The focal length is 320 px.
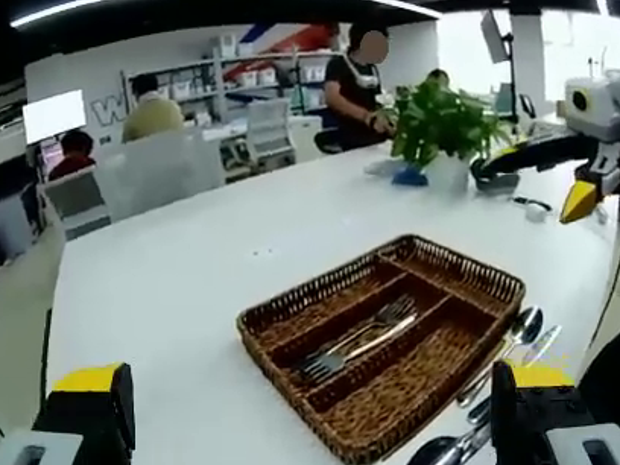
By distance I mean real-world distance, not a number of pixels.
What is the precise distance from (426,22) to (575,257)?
6023 millimetres

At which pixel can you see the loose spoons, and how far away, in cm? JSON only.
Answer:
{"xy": [442, 458], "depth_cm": 24.3}

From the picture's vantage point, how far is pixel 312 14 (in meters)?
4.486

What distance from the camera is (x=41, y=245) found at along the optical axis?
2875 mm

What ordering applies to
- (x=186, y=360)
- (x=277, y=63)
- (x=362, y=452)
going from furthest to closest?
(x=277, y=63), (x=186, y=360), (x=362, y=452)

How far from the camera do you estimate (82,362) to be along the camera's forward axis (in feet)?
1.282

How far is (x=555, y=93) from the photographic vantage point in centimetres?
371.3

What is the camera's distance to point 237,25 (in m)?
4.151

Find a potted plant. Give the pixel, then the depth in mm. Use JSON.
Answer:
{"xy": [442, 128], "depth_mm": 776}

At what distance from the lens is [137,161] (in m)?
1.052

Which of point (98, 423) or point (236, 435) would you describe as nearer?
point (98, 423)

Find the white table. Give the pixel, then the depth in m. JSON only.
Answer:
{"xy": [180, 268], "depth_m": 0.650}

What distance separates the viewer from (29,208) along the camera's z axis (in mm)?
2945

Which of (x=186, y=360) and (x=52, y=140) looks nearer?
(x=186, y=360)

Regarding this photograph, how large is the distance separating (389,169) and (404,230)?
1.578 ft

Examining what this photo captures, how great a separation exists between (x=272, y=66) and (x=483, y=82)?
3.518 m

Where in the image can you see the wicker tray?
(385, 342)

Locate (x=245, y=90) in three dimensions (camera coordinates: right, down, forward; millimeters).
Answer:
(-963, -2144, 4450)

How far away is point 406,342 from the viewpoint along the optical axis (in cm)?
37.2

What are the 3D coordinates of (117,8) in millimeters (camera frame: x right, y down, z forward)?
(-2505, -2958, 2884)

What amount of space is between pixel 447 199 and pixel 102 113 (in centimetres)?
471.3
